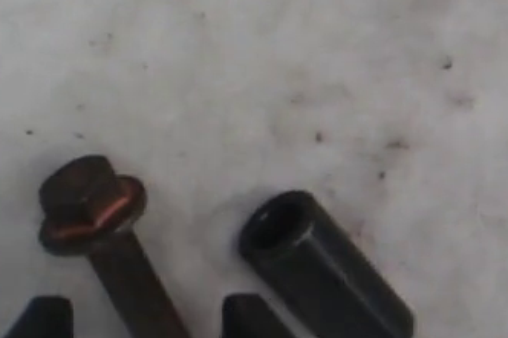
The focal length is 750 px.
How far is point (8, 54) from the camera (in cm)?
12.9
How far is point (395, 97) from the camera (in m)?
0.143
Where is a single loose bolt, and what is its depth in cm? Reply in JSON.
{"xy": [120, 253], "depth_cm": 13.0}
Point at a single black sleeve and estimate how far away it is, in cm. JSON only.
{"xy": [325, 285], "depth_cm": 13.5}
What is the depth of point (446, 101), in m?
0.144
